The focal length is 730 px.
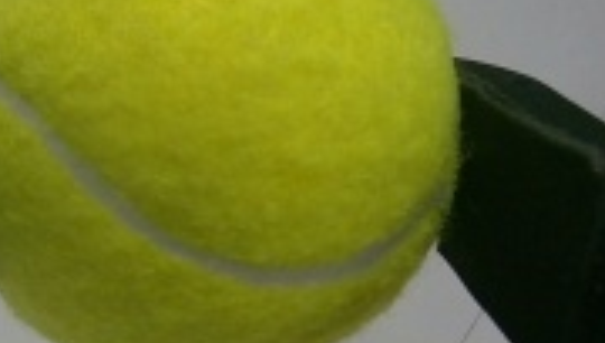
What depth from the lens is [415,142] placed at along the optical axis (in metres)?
0.09

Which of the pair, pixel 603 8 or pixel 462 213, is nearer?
pixel 462 213

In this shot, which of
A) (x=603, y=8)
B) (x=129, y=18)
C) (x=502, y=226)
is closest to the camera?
(x=129, y=18)

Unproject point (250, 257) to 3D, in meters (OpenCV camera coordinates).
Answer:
(-0.006, 0.010, 0.083)

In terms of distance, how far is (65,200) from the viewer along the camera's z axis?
81mm

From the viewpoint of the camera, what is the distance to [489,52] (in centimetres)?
30.1

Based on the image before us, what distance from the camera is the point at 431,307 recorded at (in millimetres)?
223

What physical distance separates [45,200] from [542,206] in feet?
0.20

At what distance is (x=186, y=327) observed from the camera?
0.09 metres

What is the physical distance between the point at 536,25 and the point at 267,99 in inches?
10.37

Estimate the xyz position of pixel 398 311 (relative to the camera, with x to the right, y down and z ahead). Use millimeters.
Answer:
(26, 40, 219)

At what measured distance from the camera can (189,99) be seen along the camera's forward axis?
77mm

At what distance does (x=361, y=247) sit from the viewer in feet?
0.29

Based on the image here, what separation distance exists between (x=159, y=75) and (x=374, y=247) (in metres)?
0.03

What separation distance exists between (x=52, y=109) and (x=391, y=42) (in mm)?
40

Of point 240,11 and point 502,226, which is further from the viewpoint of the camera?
point 502,226

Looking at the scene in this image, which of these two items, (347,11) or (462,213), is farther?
(462,213)

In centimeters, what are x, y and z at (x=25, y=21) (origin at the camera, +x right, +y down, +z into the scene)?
(-3.2, -1.7, 8.0)

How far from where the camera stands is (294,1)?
8.2cm

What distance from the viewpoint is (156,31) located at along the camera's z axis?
77 millimetres

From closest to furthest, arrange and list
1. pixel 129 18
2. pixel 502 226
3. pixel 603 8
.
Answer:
pixel 129 18 → pixel 502 226 → pixel 603 8
